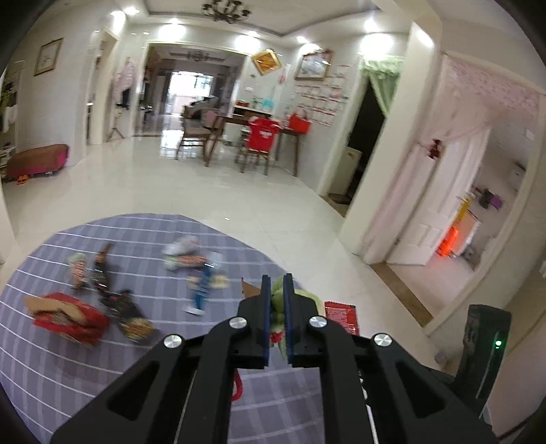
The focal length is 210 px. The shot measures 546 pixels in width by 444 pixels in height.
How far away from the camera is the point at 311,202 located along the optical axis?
2557 millimetres

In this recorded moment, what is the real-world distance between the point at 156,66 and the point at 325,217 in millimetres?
4589

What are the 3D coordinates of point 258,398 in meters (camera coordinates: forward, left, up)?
(0.156, 0.016, -0.167)

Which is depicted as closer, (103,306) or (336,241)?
(103,306)

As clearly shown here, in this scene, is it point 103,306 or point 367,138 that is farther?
point 367,138

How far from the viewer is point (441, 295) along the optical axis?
158.4 cm

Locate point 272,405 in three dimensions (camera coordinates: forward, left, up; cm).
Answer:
(15.1, 0.2, -17.4)

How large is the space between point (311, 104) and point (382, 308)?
9.623 feet

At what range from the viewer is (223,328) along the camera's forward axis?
0.237 ft

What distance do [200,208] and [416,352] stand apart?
6.717 ft

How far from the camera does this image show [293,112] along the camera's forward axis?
3.25m

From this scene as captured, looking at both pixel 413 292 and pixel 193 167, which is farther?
pixel 193 167

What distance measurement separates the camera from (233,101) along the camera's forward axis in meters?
3.67

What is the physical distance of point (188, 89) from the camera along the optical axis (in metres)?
3.66

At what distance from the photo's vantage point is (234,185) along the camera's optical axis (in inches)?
92.79

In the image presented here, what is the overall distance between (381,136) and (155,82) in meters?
4.56

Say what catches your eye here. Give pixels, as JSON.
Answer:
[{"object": "green leaves", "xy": [278, 297]}]

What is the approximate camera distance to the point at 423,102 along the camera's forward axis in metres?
1.04
